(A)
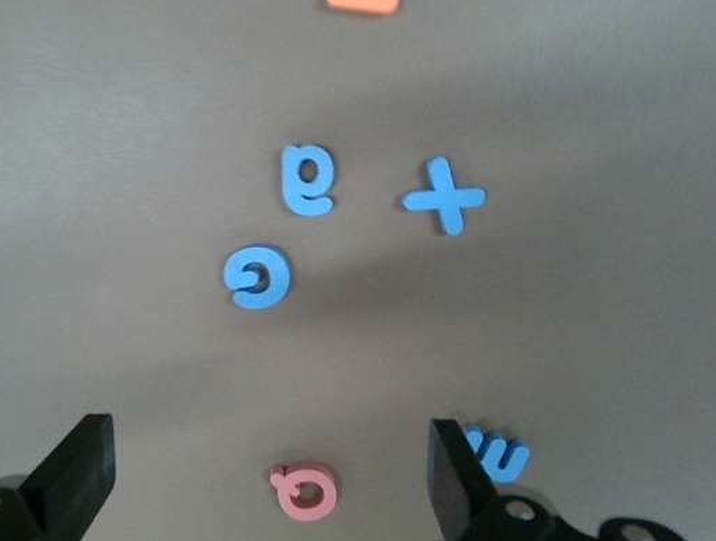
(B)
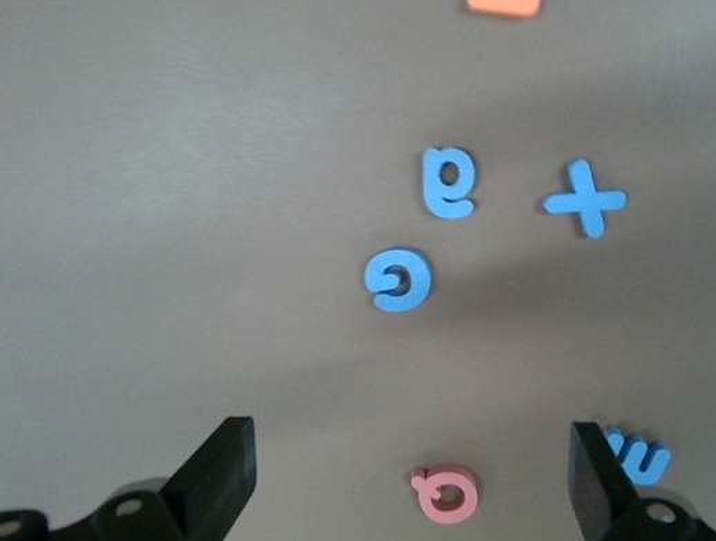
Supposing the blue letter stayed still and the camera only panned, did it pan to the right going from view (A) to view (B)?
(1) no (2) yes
1
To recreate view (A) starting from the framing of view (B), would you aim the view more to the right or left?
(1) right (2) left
1
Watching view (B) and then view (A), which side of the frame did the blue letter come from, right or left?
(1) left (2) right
2
